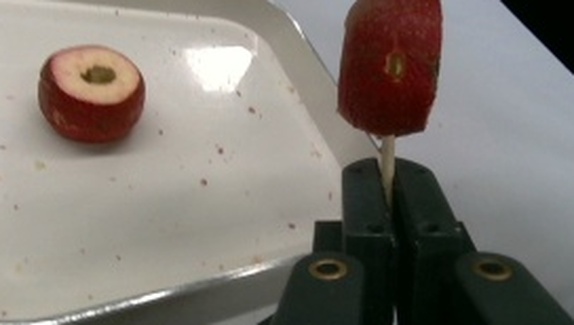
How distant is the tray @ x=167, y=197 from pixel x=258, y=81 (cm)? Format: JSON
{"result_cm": 8.1}
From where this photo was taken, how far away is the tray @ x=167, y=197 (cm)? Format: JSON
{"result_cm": 15.5}
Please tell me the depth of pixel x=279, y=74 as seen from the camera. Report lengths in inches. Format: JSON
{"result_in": 8.8}
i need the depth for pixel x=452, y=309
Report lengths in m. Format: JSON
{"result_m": 0.069}
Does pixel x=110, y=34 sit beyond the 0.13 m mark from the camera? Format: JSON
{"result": true}
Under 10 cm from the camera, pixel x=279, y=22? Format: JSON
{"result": false}
